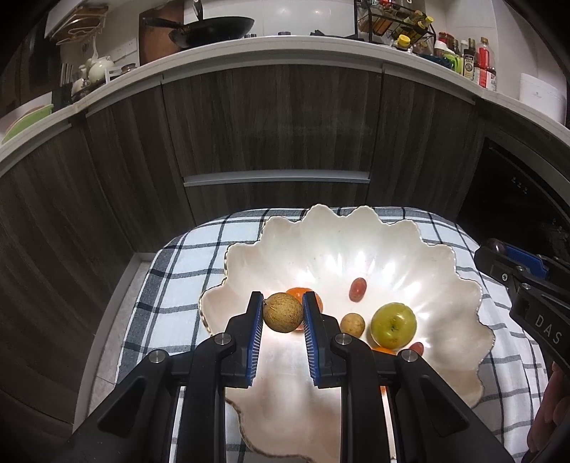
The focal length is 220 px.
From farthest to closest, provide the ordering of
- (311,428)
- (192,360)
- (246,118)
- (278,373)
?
(246,118), (278,373), (311,428), (192,360)

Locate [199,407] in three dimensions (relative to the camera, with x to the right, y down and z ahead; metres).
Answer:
(-0.022, 0.043, 0.042)

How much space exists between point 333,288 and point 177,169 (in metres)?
0.595

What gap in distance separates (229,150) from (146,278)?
44.2 centimetres

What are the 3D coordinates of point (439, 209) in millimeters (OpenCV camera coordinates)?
(600, -129, 671)

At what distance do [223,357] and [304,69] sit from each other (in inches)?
22.92

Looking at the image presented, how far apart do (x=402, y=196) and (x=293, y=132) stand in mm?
418

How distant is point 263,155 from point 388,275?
0.476 meters

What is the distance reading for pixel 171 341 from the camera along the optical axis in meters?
0.204

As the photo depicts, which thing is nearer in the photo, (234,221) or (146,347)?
(146,347)

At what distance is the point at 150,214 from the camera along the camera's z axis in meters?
0.723

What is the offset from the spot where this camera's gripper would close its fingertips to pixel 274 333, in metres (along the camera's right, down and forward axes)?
(-0.008, 0.059, 0.082)

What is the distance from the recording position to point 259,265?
0.235 m

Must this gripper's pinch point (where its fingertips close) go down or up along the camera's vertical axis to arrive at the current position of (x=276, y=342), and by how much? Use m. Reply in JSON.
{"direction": "down", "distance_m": 0.065}

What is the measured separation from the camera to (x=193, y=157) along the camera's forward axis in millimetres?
581

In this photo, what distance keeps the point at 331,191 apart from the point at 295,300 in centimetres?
59.1

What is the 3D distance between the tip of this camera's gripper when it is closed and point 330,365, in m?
0.068

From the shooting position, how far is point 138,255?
88.5 centimetres

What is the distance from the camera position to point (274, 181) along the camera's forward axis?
636 millimetres

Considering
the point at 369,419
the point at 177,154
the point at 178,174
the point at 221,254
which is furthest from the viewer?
the point at 178,174

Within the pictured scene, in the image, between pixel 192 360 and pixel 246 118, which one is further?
pixel 246 118

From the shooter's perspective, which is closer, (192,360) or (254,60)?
(192,360)

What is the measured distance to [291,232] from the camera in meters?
0.259

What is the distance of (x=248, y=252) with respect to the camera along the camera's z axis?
0.228 meters

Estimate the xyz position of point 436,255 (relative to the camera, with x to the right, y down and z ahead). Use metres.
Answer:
(0.188, 0.015, 0.220)

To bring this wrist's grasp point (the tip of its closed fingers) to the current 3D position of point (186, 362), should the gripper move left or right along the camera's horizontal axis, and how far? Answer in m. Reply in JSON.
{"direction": "left", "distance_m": 0.034}

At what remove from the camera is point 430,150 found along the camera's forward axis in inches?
20.63
